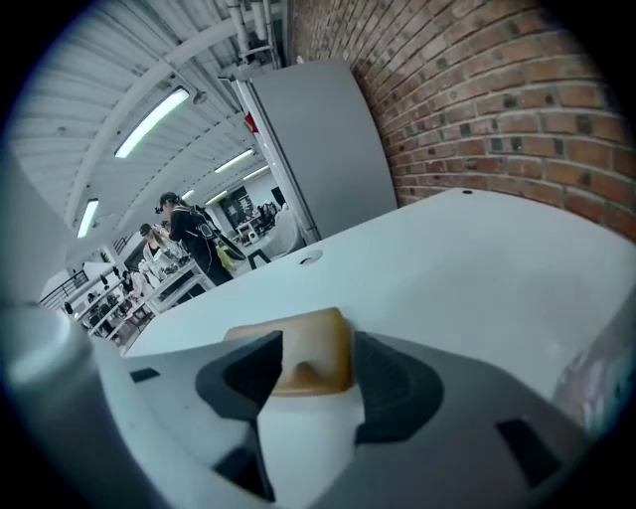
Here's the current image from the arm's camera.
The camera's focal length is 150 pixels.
1. Tell me the distance from the viewpoint to the spot at pixel (x=217, y=246). (Unit: cm) Tell me briefly.
Somewhere near 153.7cm.
2. Quick check: how far is the spot at pixel (x=289, y=176) from the spot at pixel (x=243, y=291)? (Unit: cm) Answer in a sentence.
The distance is about 57.9cm.
3. Hey, which is nearer the camera, the spot at pixel (x=249, y=315) or the spot at pixel (x=233, y=216)? Tell me briefly.
The spot at pixel (x=249, y=315), by the look of it.
4. I need the depth offset of the spot at pixel (x=431, y=282) relative to the spot at pixel (x=351, y=393), please. (Unit: cm) Answer in a sentence.
Depth difference is 5.6cm.
5. For the log: distance between the spot at pixel (x=431, y=282) and the spot at pixel (x=217, y=246)? (Unit: cm) Answer in a sentence.
My estimate is 190.0cm.
6. what is distance of the spot at pixel (x=289, y=176) to the camera
(Unit: cm) Tell me briefly.
Maybe 65.6cm.
7. Now find how far the spot at pixel (x=351, y=393) is from the spot at pixel (x=233, y=216). (Unit: cm) Tell me briefly.
Around 572.3cm, point to point.
8. From this vantage point, how far off is the spot at pixel (x=243, y=291)? (Unit: cm) Tell me briefly.
Roughly 30.4cm from the viewpoint.
